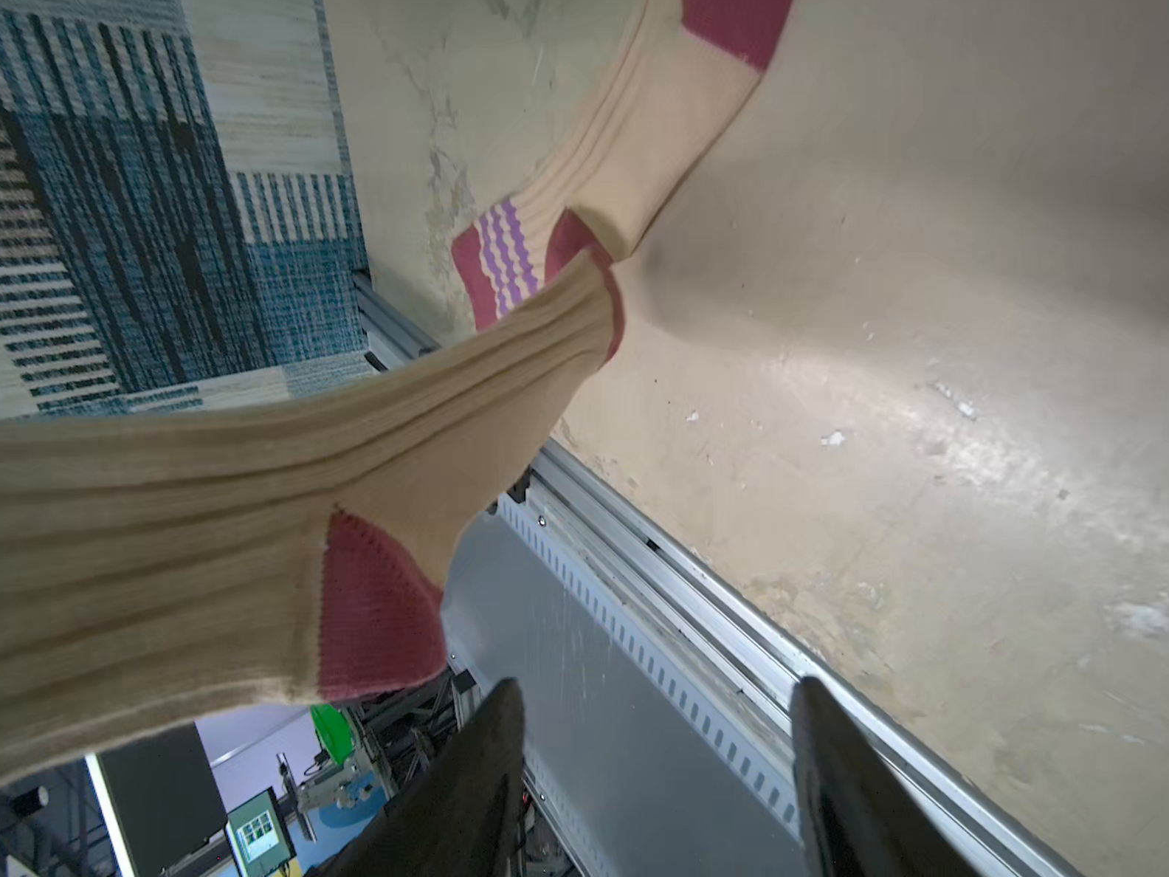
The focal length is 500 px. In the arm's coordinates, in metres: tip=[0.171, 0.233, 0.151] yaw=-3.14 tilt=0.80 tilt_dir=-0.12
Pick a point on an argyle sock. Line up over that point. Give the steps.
Argyle sock: at (682, 75)
Spot straight below the gripper: (929, 471)
Gap right in the image ≈ -0.125 m
Gap up in the image ≈ 0.135 m
Image right, in the arm's axes = (cos(yaw), sin(yaw)) = (cos(-3.14), sin(-3.14)) = (-1.000, -0.002)
Image up, in the arm's axes = (-sin(yaw), cos(yaw)) = (0.002, -1.000)
Move = gap right × image right + gap up × image up = -0.125 × (-1.000, -0.002) + 0.135 × (0.002, -1.000) = (0.125, -0.135) m
Target = tip + move = (0.171, 0.233) + (0.125, -0.135) = (0.296, 0.098) m
Length of the move = √(0.125² + (-0.135)²) = 0.184 m
Lined up to begin with (within 0.02 m)? 0.184 ≥ 0.02, so no
